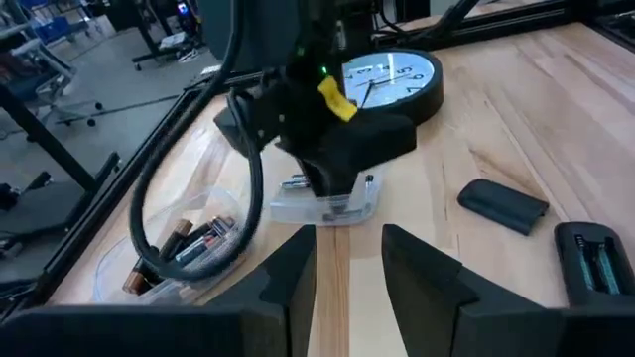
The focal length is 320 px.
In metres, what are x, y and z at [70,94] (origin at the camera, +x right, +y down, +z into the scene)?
(-2.822, -0.994, 3.603)

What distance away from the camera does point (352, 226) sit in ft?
1.045

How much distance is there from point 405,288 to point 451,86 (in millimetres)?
451

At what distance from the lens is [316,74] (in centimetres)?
22.7

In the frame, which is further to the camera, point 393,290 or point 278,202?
point 278,202

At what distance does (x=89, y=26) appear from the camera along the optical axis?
156.50 inches

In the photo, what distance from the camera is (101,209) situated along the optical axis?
0.439 m

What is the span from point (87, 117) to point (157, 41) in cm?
139.8

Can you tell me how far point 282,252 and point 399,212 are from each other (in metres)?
0.251

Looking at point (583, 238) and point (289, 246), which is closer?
point (289, 246)

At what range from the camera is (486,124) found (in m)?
0.385

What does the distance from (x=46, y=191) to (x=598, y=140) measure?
2.430 m

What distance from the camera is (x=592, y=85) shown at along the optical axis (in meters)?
0.390

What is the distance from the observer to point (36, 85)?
8.618ft

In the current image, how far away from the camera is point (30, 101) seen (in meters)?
2.640

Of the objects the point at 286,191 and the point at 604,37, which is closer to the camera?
the point at 286,191

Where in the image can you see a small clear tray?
(327, 207)

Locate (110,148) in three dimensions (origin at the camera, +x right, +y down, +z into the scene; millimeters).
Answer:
(-1560, -255, 2375)
